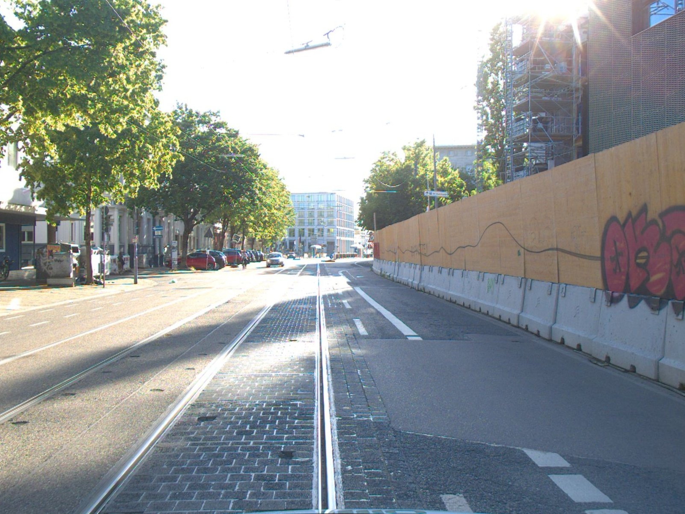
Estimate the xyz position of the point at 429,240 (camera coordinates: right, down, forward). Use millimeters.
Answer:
(3388, -609, 27120)

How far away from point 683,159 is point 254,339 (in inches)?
286

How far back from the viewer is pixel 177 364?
9.41 metres

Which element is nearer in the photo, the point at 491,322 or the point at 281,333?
the point at 281,333

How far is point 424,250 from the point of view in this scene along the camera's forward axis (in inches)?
1112

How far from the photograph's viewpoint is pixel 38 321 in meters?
15.9

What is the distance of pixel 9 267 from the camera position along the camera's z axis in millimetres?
32661

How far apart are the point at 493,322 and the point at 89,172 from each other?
1903 cm

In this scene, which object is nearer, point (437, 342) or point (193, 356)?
point (193, 356)

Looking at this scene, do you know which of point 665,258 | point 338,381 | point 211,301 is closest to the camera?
point 338,381

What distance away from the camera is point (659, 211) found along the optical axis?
8902 mm

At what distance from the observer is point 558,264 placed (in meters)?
12.8

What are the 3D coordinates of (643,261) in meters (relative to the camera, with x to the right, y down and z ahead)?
(4.06, 0.06, 9.38)

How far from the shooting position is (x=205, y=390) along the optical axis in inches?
304

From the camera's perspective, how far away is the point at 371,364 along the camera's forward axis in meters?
9.31

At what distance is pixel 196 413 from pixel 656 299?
20.1ft

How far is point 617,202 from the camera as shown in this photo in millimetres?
10199

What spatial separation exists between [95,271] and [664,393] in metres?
30.5

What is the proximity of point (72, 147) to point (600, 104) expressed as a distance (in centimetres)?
2997

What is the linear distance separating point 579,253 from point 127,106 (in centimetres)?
1278

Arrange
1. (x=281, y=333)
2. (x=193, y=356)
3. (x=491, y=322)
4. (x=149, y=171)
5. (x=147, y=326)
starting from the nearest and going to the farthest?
(x=193, y=356)
(x=281, y=333)
(x=147, y=326)
(x=491, y=322)
(x=149, y=171)

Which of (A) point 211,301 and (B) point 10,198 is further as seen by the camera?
(B) point 10,198

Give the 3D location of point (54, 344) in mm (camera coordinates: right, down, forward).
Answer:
(-4859, 1402, 11617)
